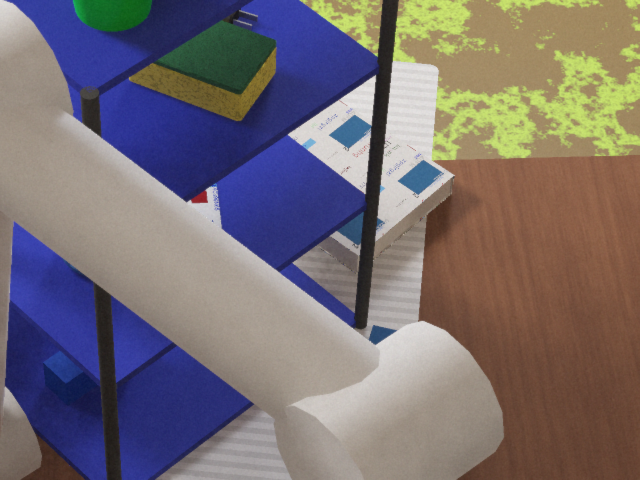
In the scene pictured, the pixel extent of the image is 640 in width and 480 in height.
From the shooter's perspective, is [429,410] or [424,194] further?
[424,194]

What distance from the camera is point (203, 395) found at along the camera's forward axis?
1.904 m

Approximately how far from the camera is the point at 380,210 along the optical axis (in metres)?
2.044

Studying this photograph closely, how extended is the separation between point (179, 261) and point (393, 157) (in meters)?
0.894

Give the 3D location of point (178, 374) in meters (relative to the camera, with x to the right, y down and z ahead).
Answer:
(-0.138, 0.131, 1.920)

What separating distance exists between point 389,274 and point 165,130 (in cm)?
45.3

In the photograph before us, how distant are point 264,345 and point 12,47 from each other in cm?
24.5

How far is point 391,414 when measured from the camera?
47.41 inches

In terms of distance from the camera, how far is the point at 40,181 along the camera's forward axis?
4.018 feet

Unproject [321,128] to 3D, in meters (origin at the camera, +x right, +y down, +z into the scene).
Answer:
(0.002, -0.120, 2.119)

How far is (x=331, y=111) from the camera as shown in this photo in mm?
2136

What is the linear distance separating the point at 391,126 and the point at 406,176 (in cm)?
10.7

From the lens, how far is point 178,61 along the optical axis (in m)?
1.641

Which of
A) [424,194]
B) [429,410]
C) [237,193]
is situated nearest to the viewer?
[429,410]

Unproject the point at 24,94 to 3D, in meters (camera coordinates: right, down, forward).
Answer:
(-0.186, -0.091, 1.236)

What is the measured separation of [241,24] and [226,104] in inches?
4.24

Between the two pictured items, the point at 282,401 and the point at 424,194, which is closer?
the point at 282,401

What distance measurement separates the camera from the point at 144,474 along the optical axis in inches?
72.50

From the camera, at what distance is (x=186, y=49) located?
1.651 meters

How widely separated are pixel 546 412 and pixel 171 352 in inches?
14.66

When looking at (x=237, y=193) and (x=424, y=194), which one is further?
(x=424, y=194)

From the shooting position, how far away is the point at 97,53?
1443 millimetres

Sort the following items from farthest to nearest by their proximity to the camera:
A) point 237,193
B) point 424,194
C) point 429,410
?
point 424,194 > point 237,193 > point 429,410
